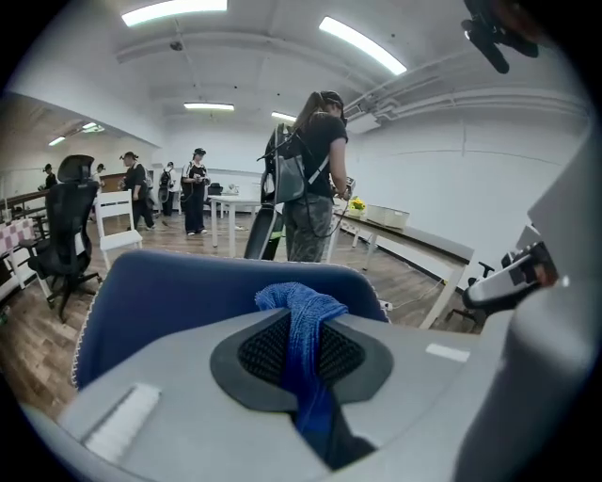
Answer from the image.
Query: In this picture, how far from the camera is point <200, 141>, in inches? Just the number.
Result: 136.5
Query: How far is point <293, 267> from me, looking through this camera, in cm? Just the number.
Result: 12.3
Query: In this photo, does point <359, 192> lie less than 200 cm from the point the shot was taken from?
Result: no
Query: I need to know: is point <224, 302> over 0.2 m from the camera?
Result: no
